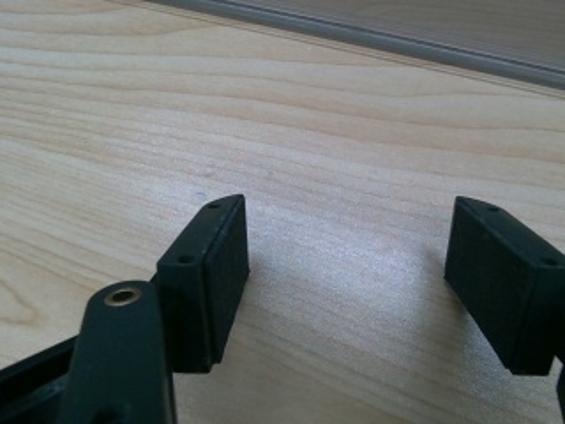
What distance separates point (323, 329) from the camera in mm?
103

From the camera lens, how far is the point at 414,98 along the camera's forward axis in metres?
0.139

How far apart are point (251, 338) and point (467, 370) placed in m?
0.057

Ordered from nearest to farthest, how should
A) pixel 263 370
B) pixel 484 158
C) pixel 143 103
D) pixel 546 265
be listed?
pixel 546 265, pixel 263 370, pixel 484 158, pixel 143 103

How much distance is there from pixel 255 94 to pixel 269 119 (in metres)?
0.014

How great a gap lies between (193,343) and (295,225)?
55mm

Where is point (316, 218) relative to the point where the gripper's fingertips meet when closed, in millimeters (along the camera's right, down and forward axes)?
(-8, -5, 8)

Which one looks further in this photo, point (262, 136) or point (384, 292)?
point (262, 136)

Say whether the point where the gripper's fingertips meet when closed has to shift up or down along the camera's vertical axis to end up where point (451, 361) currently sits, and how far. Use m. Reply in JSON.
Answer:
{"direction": "down", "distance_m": 0.033}

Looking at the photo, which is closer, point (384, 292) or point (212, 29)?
point (384, 292)

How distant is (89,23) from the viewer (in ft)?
0.560

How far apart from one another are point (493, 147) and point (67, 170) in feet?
0.473

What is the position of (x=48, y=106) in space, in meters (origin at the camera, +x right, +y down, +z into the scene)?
(-0.085, -0.039, 0.148)

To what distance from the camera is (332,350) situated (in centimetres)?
10.0

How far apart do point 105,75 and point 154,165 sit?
51mm

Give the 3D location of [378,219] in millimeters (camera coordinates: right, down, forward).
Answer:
(30, 2, 117)

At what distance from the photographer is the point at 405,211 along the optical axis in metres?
0.118

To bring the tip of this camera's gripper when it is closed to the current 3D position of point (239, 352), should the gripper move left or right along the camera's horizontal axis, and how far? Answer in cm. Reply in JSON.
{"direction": "left", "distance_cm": 3.0}

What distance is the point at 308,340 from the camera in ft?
0.333

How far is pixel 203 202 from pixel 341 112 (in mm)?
58

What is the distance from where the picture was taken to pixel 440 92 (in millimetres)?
140

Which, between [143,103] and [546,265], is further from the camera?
[143,103]

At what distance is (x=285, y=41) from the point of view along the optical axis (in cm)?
15.8

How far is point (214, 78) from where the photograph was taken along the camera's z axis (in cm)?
15.0

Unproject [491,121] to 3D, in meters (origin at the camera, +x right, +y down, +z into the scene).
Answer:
(0.076, -0.033, 0.132)

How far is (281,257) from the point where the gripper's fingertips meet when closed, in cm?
2.0

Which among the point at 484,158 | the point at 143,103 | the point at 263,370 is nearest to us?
the point at 263,370
